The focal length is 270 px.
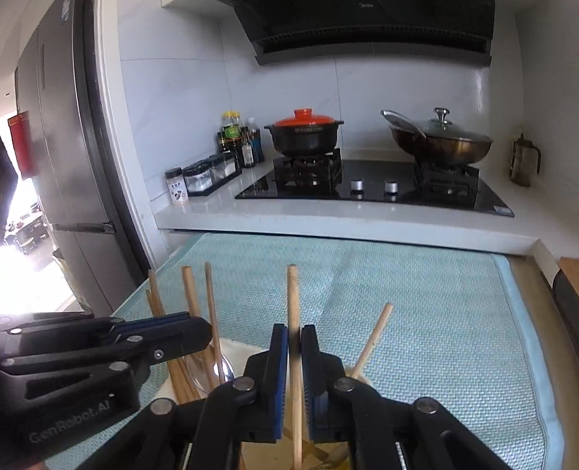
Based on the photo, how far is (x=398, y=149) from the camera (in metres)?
0.972

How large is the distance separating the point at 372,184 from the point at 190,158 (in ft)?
2.070

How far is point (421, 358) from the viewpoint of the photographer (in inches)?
11.78

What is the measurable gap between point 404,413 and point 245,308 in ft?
1.290

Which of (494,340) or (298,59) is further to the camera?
(298,59)

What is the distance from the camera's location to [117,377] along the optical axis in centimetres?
6.6

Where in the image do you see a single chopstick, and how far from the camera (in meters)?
(293,299), 0.135 meters

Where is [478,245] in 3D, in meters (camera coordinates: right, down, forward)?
(0.405, 0.012, 0.468)

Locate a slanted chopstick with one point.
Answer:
(375, 338)

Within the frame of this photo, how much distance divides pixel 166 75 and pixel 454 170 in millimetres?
943

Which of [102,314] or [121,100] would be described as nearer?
[121,100]

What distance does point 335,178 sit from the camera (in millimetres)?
800

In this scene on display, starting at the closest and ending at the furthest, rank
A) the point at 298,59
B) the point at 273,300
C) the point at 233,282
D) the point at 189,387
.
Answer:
1. the point at 189,387
2. the point at 273,300
3. the point at 233,282
4. the point at 298,59

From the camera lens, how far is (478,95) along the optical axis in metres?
0.734

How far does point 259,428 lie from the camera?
0.195 feet

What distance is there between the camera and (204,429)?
0.176 ft

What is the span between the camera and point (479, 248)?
46.9 cm

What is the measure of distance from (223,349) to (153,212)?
0.668 m

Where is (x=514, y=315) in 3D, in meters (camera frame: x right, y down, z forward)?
(0.379, 0.123, 0.315)
